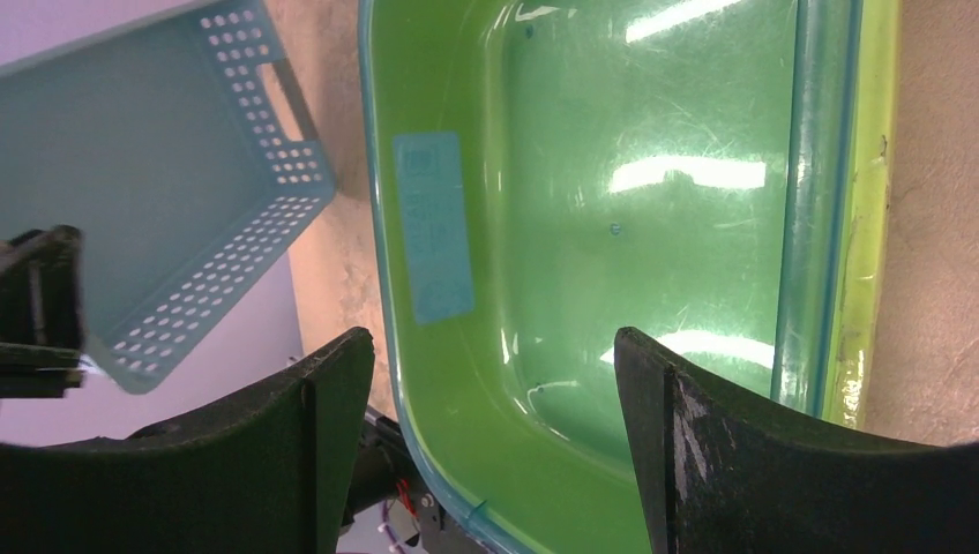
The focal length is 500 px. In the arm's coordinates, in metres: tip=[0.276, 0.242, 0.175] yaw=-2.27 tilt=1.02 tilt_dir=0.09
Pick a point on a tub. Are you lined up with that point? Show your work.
Tub: at (647, 231)
Where the gripper would land if lowered straight down: (735, 262)
Offset right in the picture ≈ -0.051 m
Offset up in the picture ≈ 0.009 m
Picture right, in the arm's axes = (cos(yaw), sin(yaw)) = (cos(-2.27), sin(-2.27)) = (-0.644, -0.765)
Picture up, in the arm's axes = (-sin(yaw), cos(yaw)) = (0.765, -0.644)
Move = offset right · picture right + offset up · picture up = -0.051 · (-0.644, -0.765) + 0.009 · (0.765, -0.644) = (0.040, 0.033) m
Goal = tip + move = (0.276, 0.242) + (0.040, 0.033) = (0.316, 0.275) m
Distance to move = √(0.040² + 0.033²) = 0.052 m
Lined up (within 0.02 m)? 0.052 ≥ 0.02, so no
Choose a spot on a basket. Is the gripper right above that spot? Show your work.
Basket: at (149, 196)
Where the gripper would land if lowered straight down: (735, 262)
Offset right in the picture ≈ -0.401 m
Offset up in the picture ≈ 0.019 m
Picture right, in the arm's axes = (cos(yaw), sin(yaw)) = (cos(-2.27), sin(-2.27)) = (-0.644, -0.765)
Picture up, in the arm's axes = (-sin(yaw), cos(yaw)) = (0.765, -0.644)
Move = offset right · picture right + offset up · picture up = -0.401 · (-0.644, -0.765) + 0.019 · (0.765, -0.644) = (0.273, 0.295) m
Goal = tip + move = (0.276, 0.242) + (0.273, 0.295) = (0.549, 0.537) m
Distance to move = √(0.273² + 0.295²) = 0.402 m
Lined up (within 0.02 m)? 0.402 ≥ 0.02, so no
